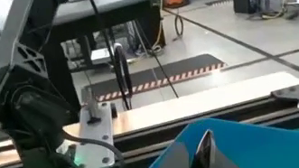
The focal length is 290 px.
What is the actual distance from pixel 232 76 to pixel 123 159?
239.4 cm

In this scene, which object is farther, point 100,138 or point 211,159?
point 100,138

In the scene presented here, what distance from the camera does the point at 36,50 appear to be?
332 millimetres

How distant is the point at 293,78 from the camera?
485 millimetres

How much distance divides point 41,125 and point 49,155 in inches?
1.75

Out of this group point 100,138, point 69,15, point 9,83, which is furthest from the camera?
point 69,15

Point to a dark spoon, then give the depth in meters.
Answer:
(203, 153), 0.090 meters

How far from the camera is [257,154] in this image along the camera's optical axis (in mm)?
291

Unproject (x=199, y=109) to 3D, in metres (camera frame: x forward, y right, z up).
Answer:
(0.455, 0.078, -0.041)

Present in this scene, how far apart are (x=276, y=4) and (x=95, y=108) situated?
14.885ft

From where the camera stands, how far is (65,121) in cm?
32.2

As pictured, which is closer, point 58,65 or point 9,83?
point 9,83

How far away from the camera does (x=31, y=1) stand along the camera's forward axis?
32.9 centimetres

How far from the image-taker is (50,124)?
0.313m

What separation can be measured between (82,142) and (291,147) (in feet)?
0.807

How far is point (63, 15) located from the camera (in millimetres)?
755

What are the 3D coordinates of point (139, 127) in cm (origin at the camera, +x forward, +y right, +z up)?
(43.7, -1.4, -6.5)

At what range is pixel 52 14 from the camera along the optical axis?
35.5 centimetres
